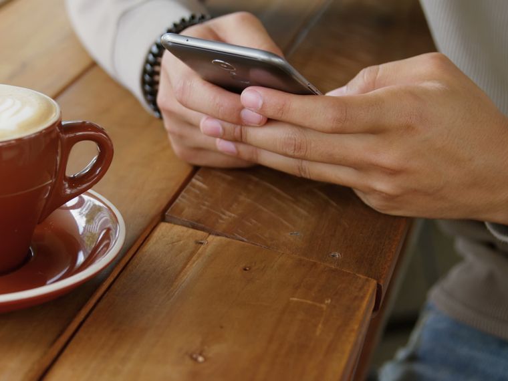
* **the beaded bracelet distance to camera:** 30.3 inches
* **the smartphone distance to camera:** 23.7 inches
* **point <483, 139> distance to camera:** 25.6 inches
